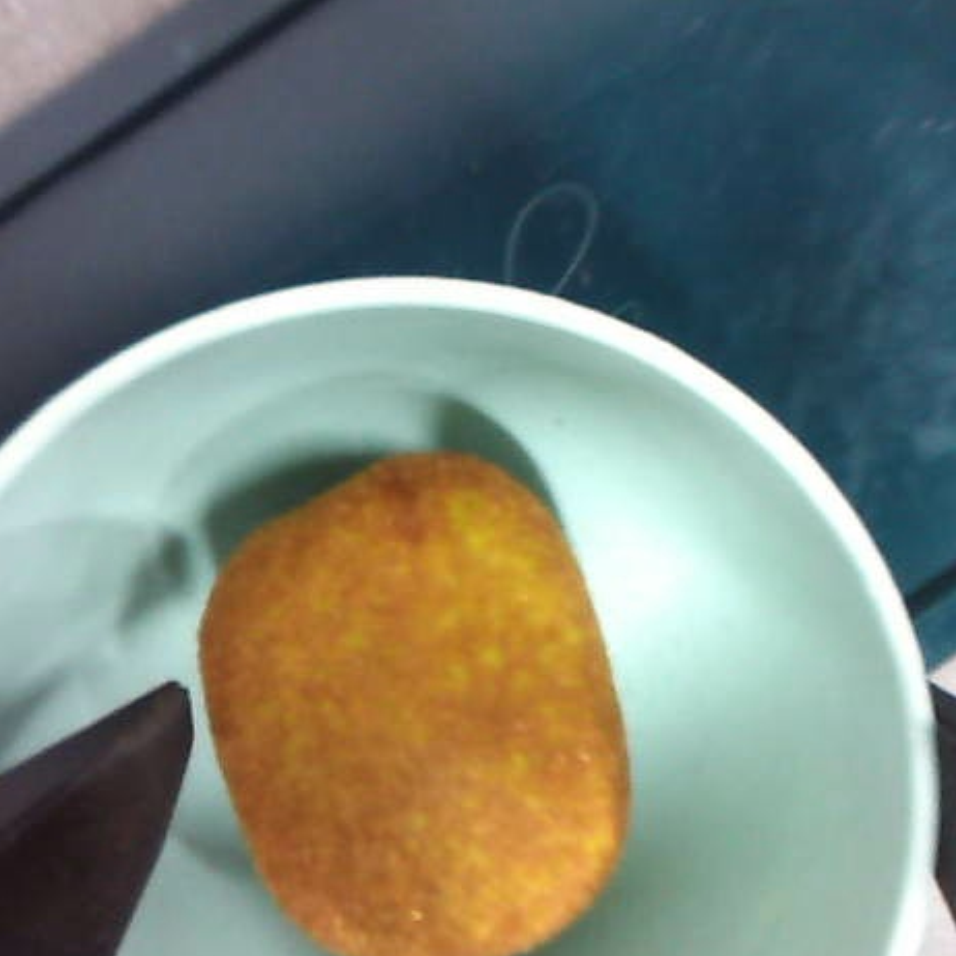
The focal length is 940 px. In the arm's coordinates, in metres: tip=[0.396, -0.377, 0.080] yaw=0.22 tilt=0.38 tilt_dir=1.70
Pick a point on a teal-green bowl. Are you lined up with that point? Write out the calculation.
Teal-green bowl: at (774, 582)
Where the gripper would land: (550, 703)
Gap right in the picture ≈ 0.032 m
Gap up in the picture ≈ 0.014 m
Picture right, in the arm's axes = (cos(yaw), sin(yaw)) = (cos(0.22), sin(0.22)) = (0.976, 0.218)
Picture up, in the arm's axes = (-sin(yaw), cos(yaw)) = (-0.218, 0.976)
Move = gap right * picture right + gap up * picture up = 0.032 * (0.976, 0.218) + 0.014 * (-0.218, 0.976) = (0.028, 0.021) m
Target = tip + move = (0.396, -0.377) + (0.028, 0.021) = (0.424, -0.356) m
Length of the move = sqrt(0.028^2 + 0.021^2) = 0.035 m
Lined up (within 0.02 m)? 0.035 >= 0.02, so no
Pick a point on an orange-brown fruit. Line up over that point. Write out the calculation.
Orange-brown fruit: at (416, 706)
Where the gripper would land: (550, 703)
Gap right in the picture ≈ -0.017 m
Gap up in the picture ≈ 0.001 m
Picture right, in the arm's axes = (cos(yaw), sin(yaw)) = (cos(0.22), sin(0.22)) = (0.976, 0.218)
Picture up, in the arm's axes = (-sin(yaw), cos(yaw)) = (-0.218, 0.976)
Move = gap right * picture right + gap up * picture up = -0.017 * (0.976, 0.218) + 0.001 * (-0.218, 0.976) = (-0.017, -0.003) m
Target = tip + move = (0.396, -0.377) + (-0.017, -0.003) = (0.379, -0.380) m
Length of the move = sqrt((-0.017)^2 + (-0.003)^2) = 0.017 m
Lined up before moving (within 0.02 m)? 0.017 < 0.02, so yes
